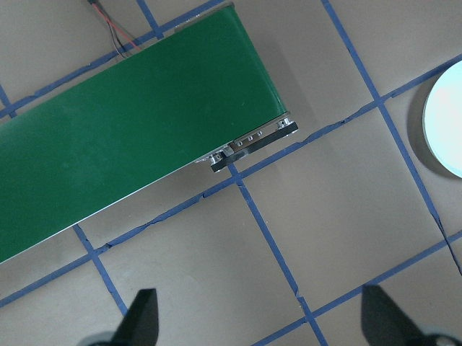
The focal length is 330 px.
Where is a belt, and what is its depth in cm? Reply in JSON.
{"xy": [122, 137], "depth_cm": 39.0}
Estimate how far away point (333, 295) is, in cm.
50.3
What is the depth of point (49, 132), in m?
0.384
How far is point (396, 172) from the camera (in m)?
0.496
